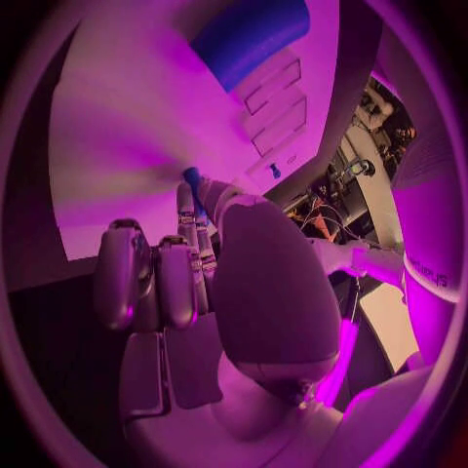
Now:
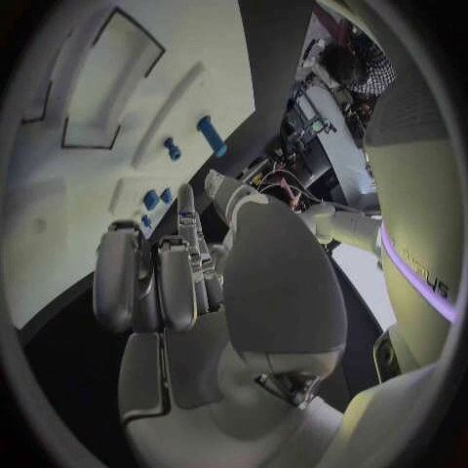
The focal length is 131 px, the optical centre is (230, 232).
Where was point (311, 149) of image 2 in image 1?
[350, 190]
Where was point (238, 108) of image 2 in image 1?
[308, 153]
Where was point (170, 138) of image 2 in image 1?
[273, 163]
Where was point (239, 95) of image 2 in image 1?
[312, 144]
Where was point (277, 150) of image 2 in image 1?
[321, 188]
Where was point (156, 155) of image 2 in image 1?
[261, 171]
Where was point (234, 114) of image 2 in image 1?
[305, 156]
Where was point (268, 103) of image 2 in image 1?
[324, 150]
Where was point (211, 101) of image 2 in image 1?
[299, 147]
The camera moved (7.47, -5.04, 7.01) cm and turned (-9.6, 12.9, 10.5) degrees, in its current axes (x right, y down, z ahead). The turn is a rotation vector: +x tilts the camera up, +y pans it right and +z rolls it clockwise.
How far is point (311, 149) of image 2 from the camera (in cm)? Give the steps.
Same point in image 1: (350, 190)
Lens distortion: too large to triangulate
Estimated depth: about 109.1 cm
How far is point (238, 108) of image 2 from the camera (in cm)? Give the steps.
Same point in image 1: (308, 153)
Lens distortion: too large to triangulate
Estimated depth: about 17.3 cm
